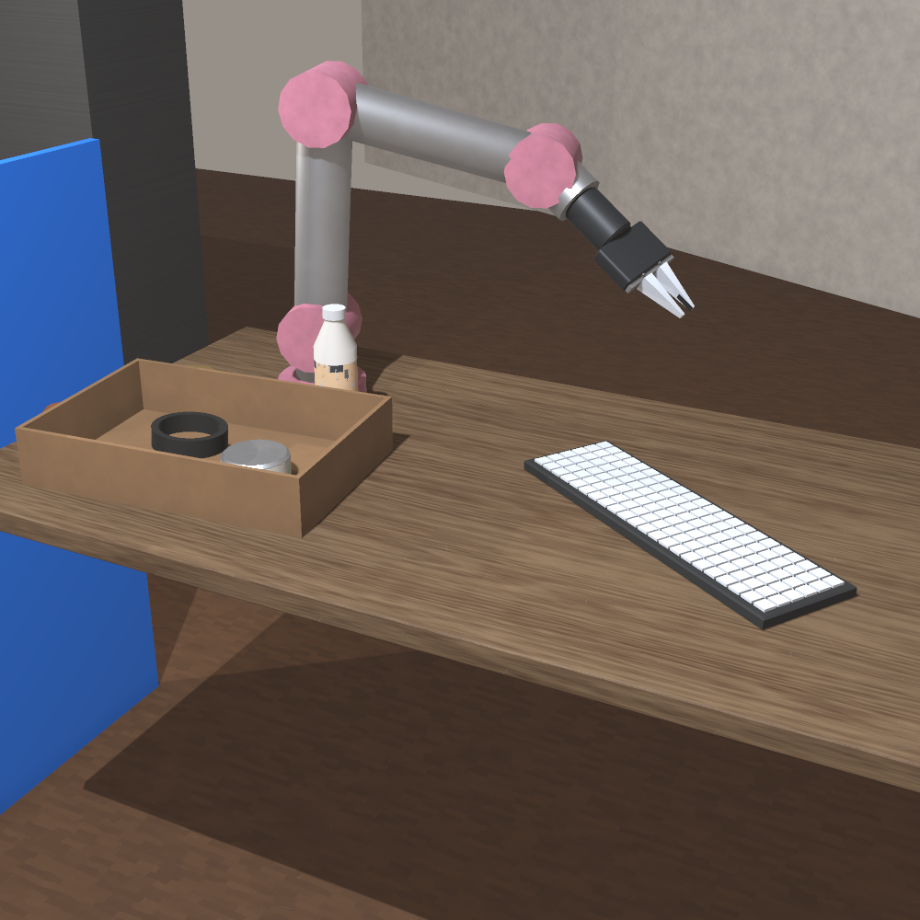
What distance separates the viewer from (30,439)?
1533mm

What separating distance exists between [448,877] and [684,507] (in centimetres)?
91.3

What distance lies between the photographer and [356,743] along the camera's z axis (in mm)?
2407

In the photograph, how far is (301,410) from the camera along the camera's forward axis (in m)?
1.687

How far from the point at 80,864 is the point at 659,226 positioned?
4.152 meters

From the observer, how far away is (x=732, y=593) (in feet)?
4.320

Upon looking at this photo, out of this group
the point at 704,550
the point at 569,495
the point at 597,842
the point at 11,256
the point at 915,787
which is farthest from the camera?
the point at 597,842

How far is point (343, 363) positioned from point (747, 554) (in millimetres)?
584

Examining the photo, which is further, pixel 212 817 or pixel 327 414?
pixel 212 817

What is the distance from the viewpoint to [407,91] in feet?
21.971

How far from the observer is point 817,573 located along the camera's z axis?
1.350m

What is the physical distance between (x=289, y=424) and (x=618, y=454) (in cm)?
43.7

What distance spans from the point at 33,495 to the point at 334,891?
0.889 m

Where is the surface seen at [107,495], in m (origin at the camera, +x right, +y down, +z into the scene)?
(-0.420, 0.042, 1.526)

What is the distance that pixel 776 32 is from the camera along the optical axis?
4881 millimetres

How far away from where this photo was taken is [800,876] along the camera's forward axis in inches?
82.64

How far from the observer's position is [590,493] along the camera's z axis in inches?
59.79

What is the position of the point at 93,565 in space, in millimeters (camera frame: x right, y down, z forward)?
(-662, 190, 2315)

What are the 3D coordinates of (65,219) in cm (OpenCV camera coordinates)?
(-64.1, -39.1, 208.3)

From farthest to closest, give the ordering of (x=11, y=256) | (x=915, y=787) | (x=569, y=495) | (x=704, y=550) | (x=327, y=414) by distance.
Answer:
(x=11, y=256)
(x=327, y=414)
(x=569, y=495)
(x=704, y=550)
(x=915, y=787)

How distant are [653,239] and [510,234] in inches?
162.45

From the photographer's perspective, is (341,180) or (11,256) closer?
(341,180)
